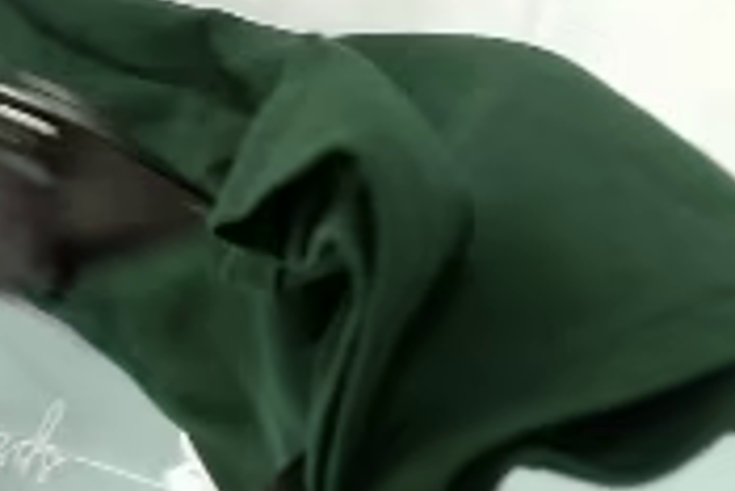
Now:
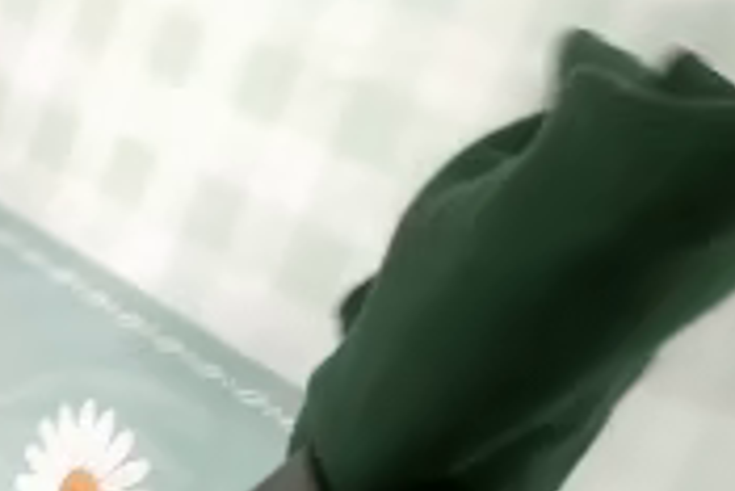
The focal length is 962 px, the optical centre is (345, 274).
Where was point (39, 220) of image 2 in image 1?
out of view
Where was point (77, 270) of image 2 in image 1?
out of view
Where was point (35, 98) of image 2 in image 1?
out of view
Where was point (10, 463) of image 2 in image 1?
out of view
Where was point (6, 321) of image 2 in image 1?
out of view
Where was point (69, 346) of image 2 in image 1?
out of view
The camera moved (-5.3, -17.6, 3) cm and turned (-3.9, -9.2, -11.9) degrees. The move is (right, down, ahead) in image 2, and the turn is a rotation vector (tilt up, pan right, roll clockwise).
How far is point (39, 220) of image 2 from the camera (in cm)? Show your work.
Match in image 1: out of view, so can't triangulate
Depth by eye ≈ 64.4 cm
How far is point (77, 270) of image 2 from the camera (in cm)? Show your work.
Match in image 1: out of view, so can't triangulate
Depth by eye ≈ 61.9 cm
